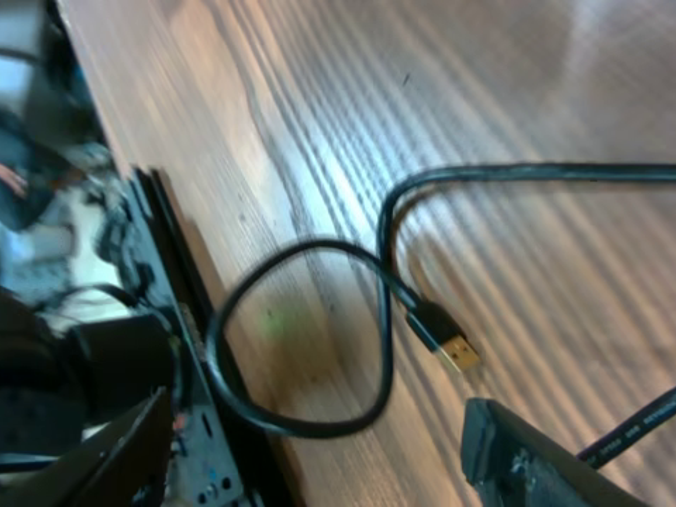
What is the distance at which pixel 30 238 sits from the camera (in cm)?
244.9

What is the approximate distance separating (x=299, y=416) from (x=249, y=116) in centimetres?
17.8

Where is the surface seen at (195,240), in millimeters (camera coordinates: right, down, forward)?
(-103, -10, 324)

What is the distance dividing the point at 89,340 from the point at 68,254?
273.3cm

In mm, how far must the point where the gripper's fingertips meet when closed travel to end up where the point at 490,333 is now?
102

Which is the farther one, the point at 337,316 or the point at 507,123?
the point at 337,316

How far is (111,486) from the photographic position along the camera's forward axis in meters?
0.068

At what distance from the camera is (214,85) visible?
0.973ft

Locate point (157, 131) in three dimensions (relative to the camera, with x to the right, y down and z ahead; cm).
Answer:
(-14.4, -9.7, 35.8)

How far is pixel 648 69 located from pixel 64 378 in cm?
27.5

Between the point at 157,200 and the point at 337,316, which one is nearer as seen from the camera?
the point at 337,316

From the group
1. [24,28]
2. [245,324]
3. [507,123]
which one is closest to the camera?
[507,123]

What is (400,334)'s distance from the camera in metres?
0.205

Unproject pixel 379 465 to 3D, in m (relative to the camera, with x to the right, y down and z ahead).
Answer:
(0.020, 0.101, 0.218)

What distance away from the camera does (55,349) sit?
0.773 feet

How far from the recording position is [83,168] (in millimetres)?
2244

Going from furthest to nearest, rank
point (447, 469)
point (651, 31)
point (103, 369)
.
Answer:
1. point (103, 369)
2. point (447, 469)
3. point (651, 31)

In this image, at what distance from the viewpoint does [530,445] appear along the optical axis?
0.072 m

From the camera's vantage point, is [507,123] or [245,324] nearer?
[507,123]

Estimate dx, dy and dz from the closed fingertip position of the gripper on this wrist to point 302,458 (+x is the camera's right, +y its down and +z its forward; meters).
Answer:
(-0.017, 0.081, 0.162)

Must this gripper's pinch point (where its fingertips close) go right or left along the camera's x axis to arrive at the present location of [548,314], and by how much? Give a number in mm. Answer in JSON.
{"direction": "right", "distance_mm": 77}

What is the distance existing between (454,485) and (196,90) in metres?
0.284

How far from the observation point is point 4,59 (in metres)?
1.890

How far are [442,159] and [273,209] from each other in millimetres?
110

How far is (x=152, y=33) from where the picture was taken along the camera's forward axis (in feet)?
1.165

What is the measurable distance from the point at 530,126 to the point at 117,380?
0.784 ft

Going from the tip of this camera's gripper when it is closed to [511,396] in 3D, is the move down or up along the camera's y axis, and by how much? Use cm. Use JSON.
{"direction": "down", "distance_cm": 1.9}
